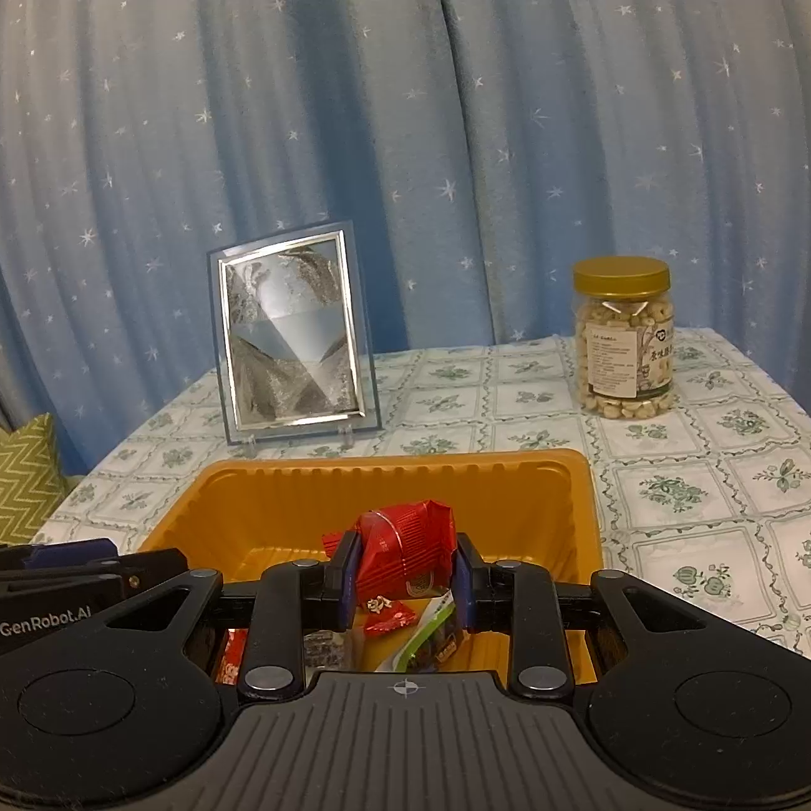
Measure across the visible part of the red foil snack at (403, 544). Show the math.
Real span ≈ 2.7 cm
Opposite edges: (398, 505), (410, 597)
Span in the image = √((410 - 398)² + (597 - 505)²) = 93 px
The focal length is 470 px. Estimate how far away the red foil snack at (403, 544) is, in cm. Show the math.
Distance = focal length · real span / span in the image = 470 · 2.7 / 93 = 13.6 cm
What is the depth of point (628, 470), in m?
0.343
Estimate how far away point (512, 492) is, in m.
0.278
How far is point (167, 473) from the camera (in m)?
0.478
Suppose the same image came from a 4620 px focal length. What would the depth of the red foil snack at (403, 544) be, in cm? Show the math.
Distance = focal length · real span / span in the image = 4620 · 2.7 / 93 = 134.1 cm
